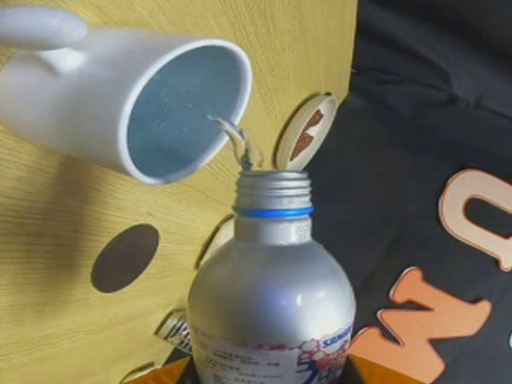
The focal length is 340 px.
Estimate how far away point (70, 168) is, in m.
0.183
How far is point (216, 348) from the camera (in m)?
0.113
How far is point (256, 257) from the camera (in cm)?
11.3
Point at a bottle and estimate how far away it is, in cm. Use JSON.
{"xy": [272, 304], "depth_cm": 10.5}
